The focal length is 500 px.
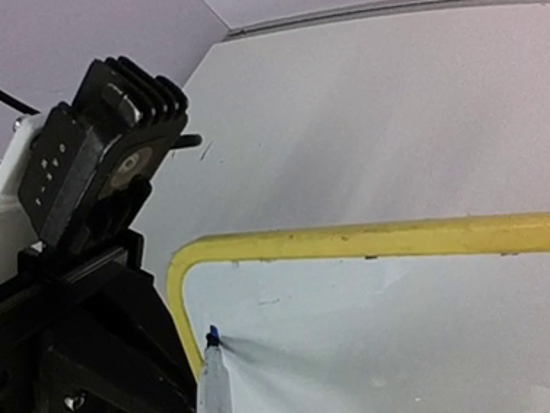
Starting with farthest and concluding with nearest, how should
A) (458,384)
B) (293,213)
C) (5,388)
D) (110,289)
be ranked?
(293,213) → (110,289) → (5,388) → (458,384)

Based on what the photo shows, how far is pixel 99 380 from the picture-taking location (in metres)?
0.140

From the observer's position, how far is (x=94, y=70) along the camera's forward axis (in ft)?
0.396

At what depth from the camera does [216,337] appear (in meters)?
0.133

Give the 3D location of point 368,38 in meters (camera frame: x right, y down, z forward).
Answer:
(0.097, -0.172, 0.492)

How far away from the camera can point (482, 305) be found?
85 millimetres

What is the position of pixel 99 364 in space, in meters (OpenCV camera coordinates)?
(-0.054, 0.048, 0.142)

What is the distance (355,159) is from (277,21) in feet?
1.217

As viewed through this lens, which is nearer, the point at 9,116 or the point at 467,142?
the point at 467,142

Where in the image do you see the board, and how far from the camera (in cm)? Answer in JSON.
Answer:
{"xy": [464, 390], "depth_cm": 9.3}

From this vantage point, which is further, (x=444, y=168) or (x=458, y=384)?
(x=444, y=168)

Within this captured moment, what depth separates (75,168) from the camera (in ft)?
0.391

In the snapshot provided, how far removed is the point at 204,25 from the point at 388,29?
35.8 centimetres

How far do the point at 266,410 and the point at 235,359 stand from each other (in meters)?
0.017

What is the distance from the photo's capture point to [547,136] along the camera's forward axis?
30.6cm

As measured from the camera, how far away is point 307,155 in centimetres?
44.6

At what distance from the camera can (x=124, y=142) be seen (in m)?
0.118

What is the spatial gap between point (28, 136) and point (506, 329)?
12.3 centimetres
